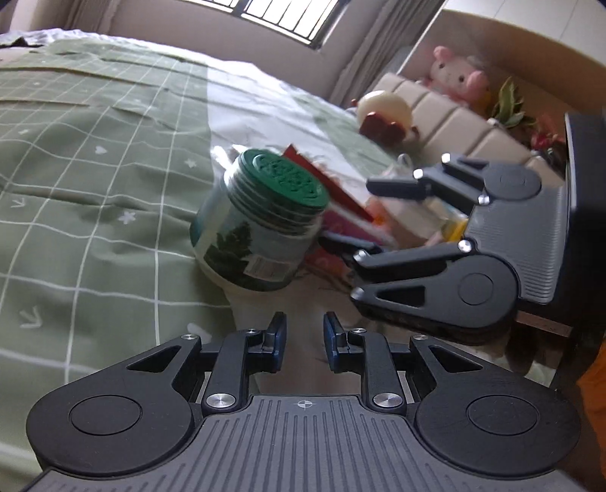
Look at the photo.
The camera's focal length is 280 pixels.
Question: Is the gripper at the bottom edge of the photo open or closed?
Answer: Open

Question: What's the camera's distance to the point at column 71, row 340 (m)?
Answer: It's roughly 0.100 m from the lens.

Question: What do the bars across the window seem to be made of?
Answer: Metal

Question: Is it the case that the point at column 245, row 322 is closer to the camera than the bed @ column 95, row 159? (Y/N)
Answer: Y

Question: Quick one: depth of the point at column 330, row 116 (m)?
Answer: Estimated at 0.899 m.

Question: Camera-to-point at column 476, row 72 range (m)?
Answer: That's 1.007 m.

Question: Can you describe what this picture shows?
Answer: A black gripper at the bottom edge faces a bed with a checked cover, while another black gripper on the right reaches toward a container with a green lid, with a pile of items and a pink pig toy behind it.

